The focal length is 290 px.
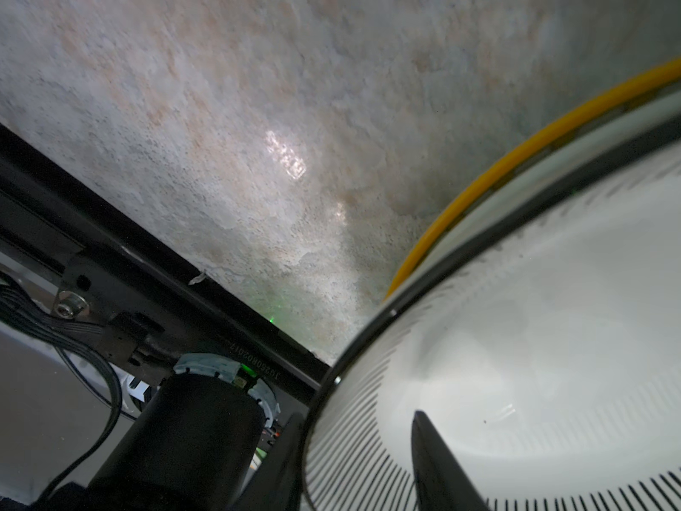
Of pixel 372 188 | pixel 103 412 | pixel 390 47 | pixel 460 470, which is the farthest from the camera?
pixel 103 412

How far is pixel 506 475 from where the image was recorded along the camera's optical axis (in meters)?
0.140

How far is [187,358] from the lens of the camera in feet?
0.551

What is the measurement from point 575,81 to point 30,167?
0.219 meters

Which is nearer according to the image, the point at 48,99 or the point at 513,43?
the point at 513,43

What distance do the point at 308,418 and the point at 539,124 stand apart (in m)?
0.118

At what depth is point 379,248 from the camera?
4.96 inches

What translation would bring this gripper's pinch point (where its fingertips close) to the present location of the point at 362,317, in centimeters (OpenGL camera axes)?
(0.7, 2.3, -5.4)

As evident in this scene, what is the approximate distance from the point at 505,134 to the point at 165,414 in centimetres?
18.7

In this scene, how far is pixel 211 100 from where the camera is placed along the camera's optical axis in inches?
4.27

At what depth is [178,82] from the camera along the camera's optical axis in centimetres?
10.8

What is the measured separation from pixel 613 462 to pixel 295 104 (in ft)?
0.679

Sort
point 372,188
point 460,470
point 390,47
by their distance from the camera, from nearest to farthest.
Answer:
point 460,470 < point 390,47 < point 372,188

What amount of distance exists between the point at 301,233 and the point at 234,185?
33 millimetres

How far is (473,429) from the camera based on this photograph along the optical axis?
0.138m

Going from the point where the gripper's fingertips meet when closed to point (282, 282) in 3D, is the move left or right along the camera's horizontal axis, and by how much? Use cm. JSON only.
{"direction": "left", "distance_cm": 3.4}

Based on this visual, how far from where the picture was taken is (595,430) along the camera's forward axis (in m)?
0.128

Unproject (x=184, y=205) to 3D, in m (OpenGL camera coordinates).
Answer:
(-0.068, 0.021, -0.132)

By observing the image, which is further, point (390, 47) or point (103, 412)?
point (103, 412)

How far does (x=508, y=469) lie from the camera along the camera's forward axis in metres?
0.140

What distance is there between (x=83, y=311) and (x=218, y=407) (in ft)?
0.303

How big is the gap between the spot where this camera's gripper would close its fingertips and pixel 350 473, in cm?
3.6

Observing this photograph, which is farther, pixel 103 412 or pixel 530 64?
pixel 103 412

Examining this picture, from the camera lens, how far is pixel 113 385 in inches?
7.89

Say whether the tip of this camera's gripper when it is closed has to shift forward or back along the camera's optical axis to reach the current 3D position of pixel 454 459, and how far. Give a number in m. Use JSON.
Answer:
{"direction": "back", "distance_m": 0.023}

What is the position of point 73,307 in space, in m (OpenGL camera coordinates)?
(-0.144, -0.026, -0.165)

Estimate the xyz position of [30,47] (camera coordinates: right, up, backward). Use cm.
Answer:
(-11.0, 6.9, -11.1)
